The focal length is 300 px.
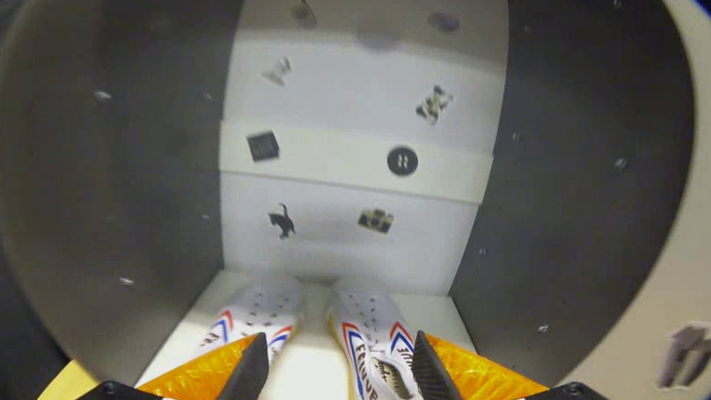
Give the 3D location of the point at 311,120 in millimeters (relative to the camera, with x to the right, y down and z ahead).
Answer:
(-52, -110, 349)

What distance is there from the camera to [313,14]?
309mm

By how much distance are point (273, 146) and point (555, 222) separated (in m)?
0.32

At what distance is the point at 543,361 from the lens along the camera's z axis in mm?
171

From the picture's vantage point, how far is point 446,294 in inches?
16.26

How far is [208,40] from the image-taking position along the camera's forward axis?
25.5cm

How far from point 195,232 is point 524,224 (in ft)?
1.17

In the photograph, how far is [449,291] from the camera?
16.11 inches

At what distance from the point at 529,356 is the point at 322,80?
0.39 meters

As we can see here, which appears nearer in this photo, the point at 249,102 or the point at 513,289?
the point at 513,289

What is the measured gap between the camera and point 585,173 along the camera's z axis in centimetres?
17.8

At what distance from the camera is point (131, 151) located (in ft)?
0.60

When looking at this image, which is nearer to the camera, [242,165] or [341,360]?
[341,360]

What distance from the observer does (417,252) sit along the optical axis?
394mm

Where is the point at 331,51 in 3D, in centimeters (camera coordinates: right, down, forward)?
(-2.8, -20.9, 32.4)

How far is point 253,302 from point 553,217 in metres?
0.31

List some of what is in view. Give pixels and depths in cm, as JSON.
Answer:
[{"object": "open shoe cabinet", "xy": [580, 181], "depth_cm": 18.5}]
